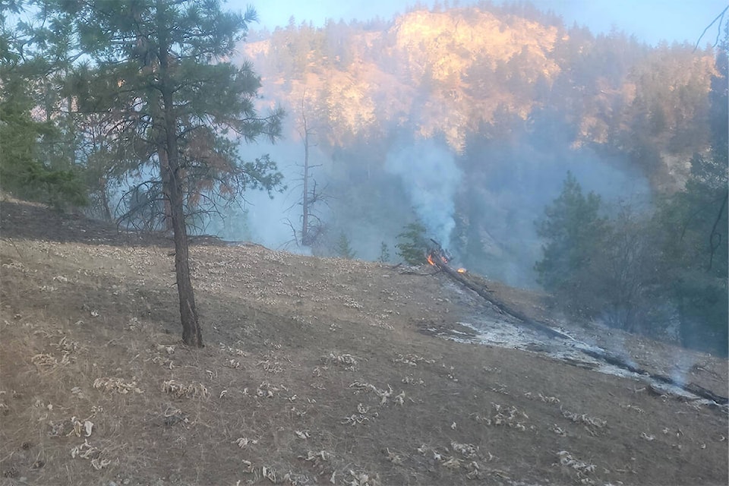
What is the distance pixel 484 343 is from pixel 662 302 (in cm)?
973

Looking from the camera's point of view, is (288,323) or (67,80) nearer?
(67,80)

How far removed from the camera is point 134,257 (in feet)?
42.5

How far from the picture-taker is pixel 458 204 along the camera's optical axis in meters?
49.2

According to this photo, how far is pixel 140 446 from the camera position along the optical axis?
479cm

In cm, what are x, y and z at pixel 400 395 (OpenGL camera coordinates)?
(41, -174, -655)

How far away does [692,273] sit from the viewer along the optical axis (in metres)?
16.5

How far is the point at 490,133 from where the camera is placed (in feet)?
191

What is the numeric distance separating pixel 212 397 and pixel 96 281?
4.34 m

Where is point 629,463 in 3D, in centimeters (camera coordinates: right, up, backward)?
(260, -216, -561)

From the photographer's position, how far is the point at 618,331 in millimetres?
14891

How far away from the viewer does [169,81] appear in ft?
21.5

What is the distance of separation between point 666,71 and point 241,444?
69.0 metres

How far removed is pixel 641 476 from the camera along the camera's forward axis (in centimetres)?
538

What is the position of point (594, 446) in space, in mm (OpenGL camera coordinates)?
(2372, -2105, -5906)

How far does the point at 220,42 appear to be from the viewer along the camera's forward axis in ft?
23.0

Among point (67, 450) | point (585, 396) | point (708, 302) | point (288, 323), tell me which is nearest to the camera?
point (67, 450)

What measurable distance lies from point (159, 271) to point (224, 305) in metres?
3.13

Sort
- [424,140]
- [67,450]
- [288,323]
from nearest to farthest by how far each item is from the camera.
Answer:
[67,450] < [288,323] < [424,140]

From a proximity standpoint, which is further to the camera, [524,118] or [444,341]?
[524,118]

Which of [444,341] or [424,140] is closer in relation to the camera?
[444,341]

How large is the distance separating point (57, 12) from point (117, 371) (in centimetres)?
429

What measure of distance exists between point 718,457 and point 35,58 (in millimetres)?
8935
